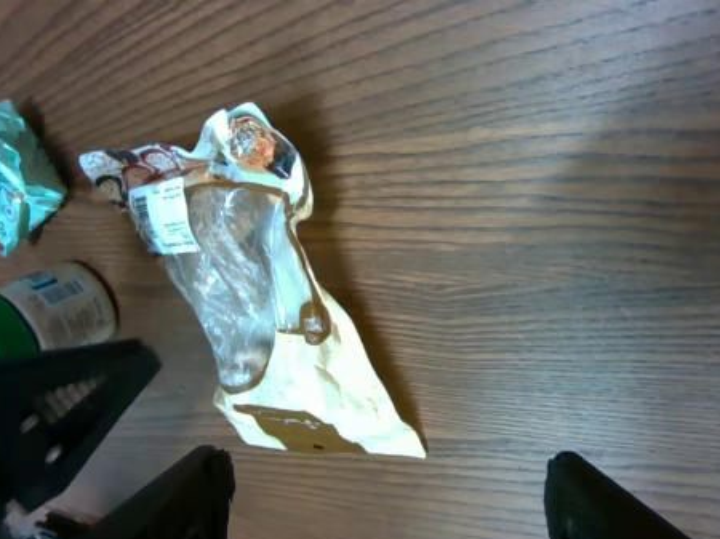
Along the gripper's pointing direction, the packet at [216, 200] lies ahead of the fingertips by 18.2 cm.
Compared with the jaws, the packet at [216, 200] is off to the left.
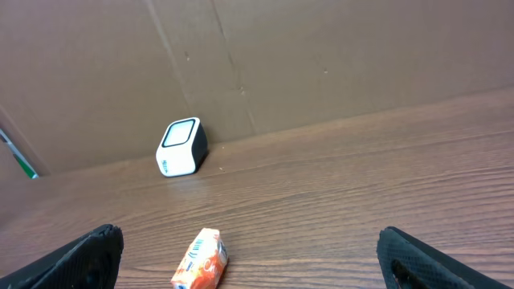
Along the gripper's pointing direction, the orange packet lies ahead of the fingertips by 13.1 cm.
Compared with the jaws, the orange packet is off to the left.
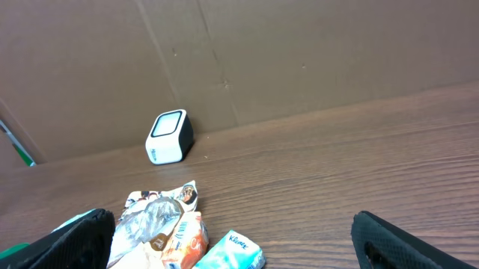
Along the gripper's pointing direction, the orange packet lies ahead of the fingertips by 12.0 cm.
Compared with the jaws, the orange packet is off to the left.
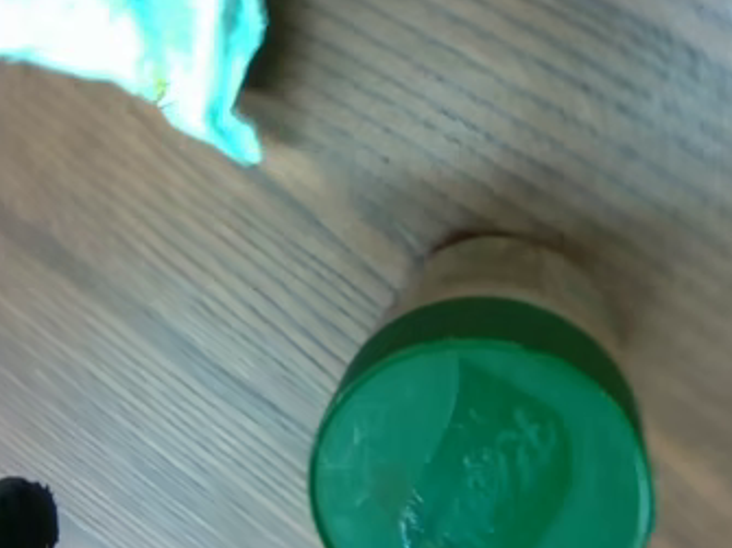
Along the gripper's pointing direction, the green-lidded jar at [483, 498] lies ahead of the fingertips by 2.9 cm.
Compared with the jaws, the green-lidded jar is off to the right.
